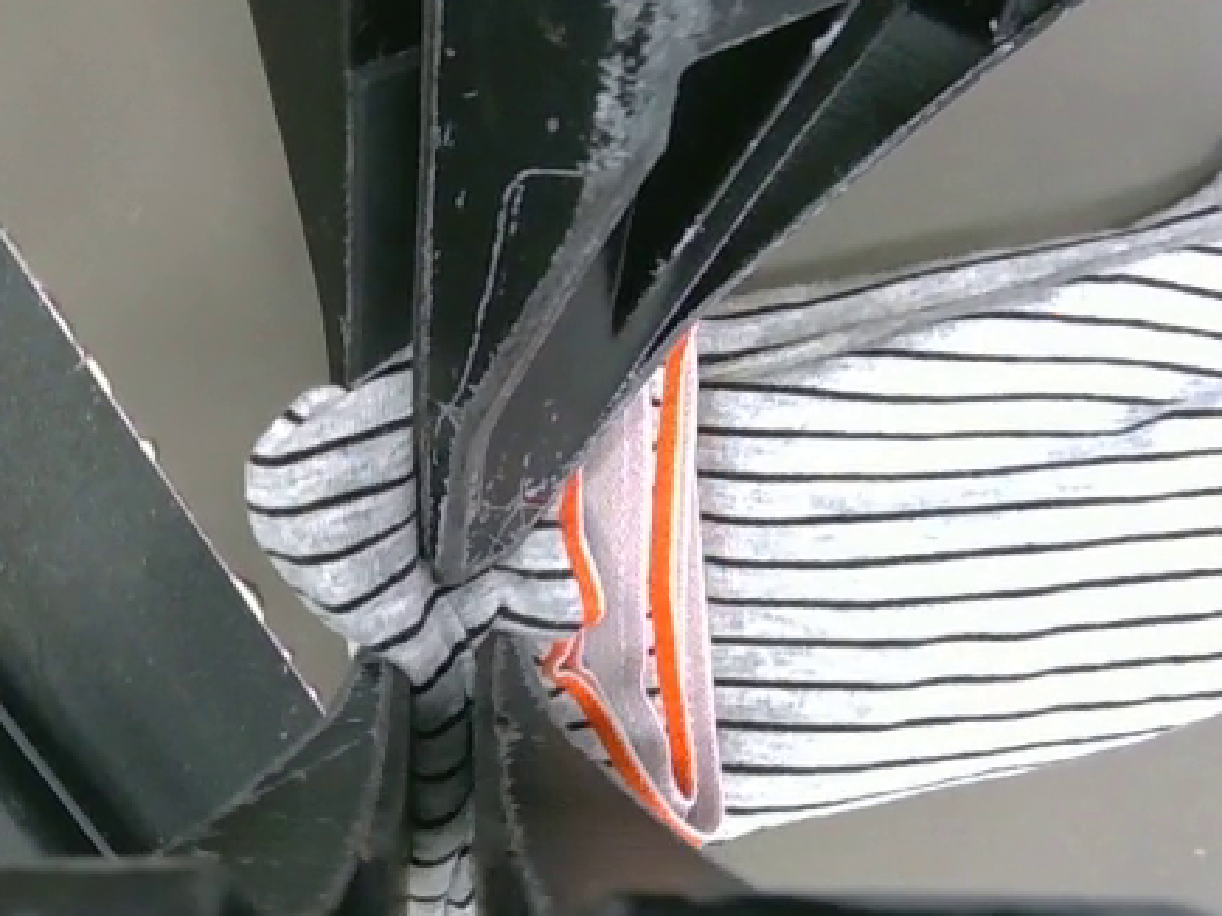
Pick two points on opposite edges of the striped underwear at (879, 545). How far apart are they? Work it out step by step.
Physical size ≈ 8.7 cm
Edge pixels: (805, 281), (947, 786)
Size in pixels = √((947 − 805)² + (786 − 281)²) = 525 px
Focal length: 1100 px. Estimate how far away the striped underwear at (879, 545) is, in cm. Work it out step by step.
Distance = focal length × physical size ÷ size in pixels = 1100 × 8.7 ÷ 525 = 18.2 cm
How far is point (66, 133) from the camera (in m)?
0.142
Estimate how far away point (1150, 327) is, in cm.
17.8
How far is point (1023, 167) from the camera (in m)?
0.179
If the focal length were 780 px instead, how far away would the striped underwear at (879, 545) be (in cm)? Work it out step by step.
Distance = focal length × physical size ÷ size in pixels = 780 × 8.7 ÷ 525 = 12.9 cm
